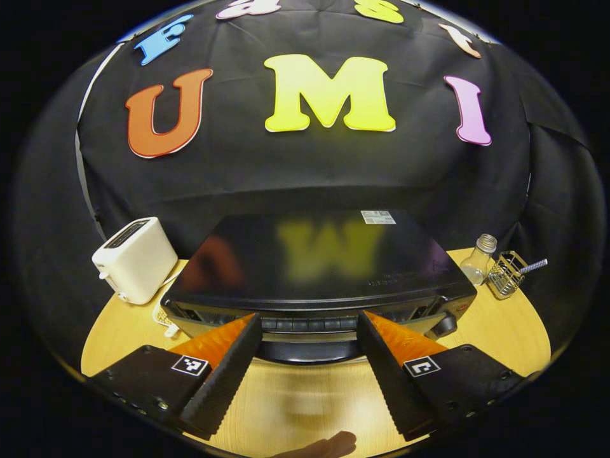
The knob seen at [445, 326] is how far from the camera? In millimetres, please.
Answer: Around 147 millimetres.
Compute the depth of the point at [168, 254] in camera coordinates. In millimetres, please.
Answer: It's 444 millimetres away.
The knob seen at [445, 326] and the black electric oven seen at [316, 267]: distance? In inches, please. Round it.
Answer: Approximately 6 inches.
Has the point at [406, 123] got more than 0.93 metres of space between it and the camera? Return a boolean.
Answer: False
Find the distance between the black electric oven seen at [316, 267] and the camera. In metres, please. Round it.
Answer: It's roughly 0.19 metres from the lens.
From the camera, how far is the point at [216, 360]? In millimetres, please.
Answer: Its depth is about 74 millimetres.
